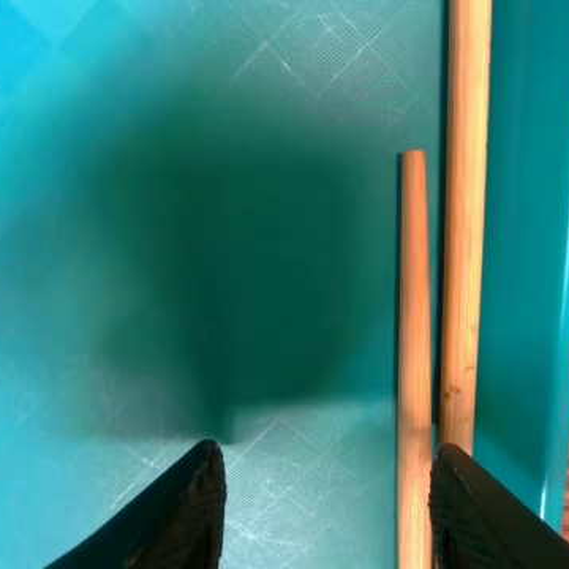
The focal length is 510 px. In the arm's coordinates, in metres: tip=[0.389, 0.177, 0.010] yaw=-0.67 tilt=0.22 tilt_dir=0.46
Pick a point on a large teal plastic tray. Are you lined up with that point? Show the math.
Large teal plastic tray: pixel (13, 158)
Where the gripper would land: (318, 429)
Error right in the image ≈ -0.057 m
Error up in the image ≈ 0.056 m
Image right, in the arm's axes = (cos(yaw), sin(yaw)) = (cos(-0.67), sin(-0.67)) = (0.784, -0.621)
Image up, in the arm's axes = (-sin(yaw), cos(yaw)) = (0.621, 0.784)
Move = error right * image right + error up * image up = -0.057 * (0.784, -0.621) + 0.056 * (0.621, 0.784) = (-0.010, 0.079) m
New position = tip + move = (0.389, 0.177) + (-0.010, 0.079) = (0.379, 0.256) m
Length of the move = sqrt((-0.010)^2 + 0.079^2) = 0.080 m
Lined up (within 0.02 m)? 0.080 >= 0.02, so no
